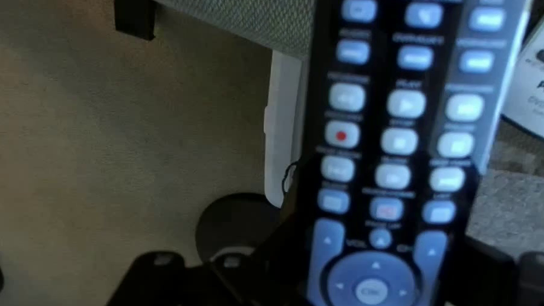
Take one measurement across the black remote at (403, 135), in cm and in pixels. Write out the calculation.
Real span ≈ 4.7 cm
Endpoints: (305, 126), (491, 144)
Span in the image = sqrt((491 - 305)^2 + (144 - 126)^2) = 187 px
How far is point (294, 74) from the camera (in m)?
0.861
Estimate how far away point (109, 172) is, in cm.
124.0
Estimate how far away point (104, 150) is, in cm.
120.5
